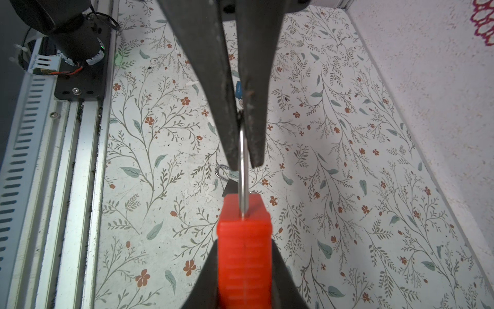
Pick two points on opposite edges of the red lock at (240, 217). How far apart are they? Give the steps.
Actual size ~ 1.9 cm
Edges: (219, 217), (270, 217)
Size in the image = 270 - 219 = 51 px
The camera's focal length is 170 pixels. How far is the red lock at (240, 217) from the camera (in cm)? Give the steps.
Distance from the camera = focal length * actual size / size in the image = 170 * 1.9 / 51 = 6.3 cm
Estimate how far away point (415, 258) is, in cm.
34.5
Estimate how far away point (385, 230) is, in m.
0.352
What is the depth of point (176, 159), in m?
0.312
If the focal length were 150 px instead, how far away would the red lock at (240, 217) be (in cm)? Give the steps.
Distance from the camera = focal length * actual size / size in the image = 150 * 1.9 / 51 = 5.6 cm
